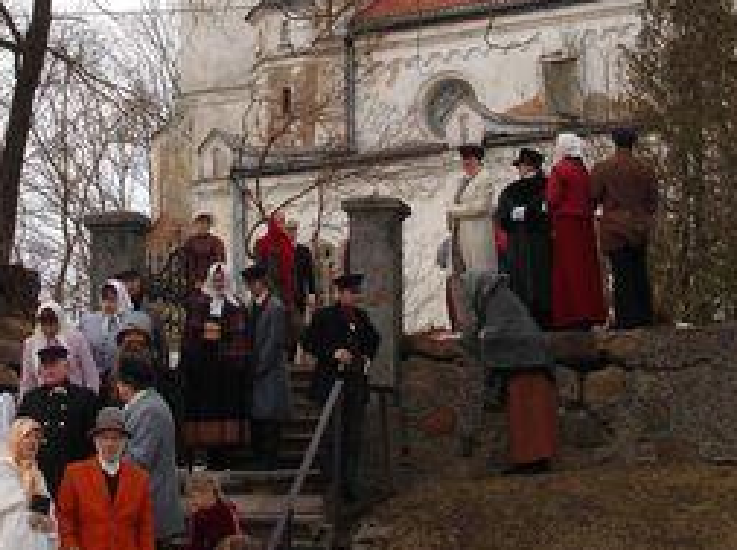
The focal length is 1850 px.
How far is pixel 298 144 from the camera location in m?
49.7

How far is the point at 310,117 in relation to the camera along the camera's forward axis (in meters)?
45.4

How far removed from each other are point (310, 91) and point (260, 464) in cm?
3705

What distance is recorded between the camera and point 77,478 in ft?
31.9

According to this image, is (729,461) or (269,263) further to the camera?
(269,263)

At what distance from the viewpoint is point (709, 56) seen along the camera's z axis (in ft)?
87.6

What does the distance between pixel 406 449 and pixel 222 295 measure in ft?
5.77

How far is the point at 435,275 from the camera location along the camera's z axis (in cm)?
4191

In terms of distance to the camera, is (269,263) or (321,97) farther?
(321,97)

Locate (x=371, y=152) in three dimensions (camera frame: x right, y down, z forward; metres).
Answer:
(0.07, -3.11, 47.07)

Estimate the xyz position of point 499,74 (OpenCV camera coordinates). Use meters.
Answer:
(3.42, -5.23, 48.12)

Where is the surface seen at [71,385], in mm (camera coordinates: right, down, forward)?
(-1790, 664, 11219)

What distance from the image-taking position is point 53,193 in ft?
127

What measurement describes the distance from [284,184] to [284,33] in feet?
16.9

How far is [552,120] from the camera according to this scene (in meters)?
44.2

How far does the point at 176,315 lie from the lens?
1766cm

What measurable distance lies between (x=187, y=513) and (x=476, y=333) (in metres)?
2.92

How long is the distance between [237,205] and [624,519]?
37.6 metres

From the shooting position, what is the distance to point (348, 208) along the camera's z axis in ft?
45.5

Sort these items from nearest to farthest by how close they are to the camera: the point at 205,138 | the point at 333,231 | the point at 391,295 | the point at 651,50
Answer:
the point at 391,295 → the point at 651,50 → the point at 333,231 → the point at 205,138

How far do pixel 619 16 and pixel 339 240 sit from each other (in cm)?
899

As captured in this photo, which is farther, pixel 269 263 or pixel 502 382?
pixel 269 263

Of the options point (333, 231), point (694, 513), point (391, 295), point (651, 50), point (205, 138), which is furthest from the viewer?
point (205, 138)
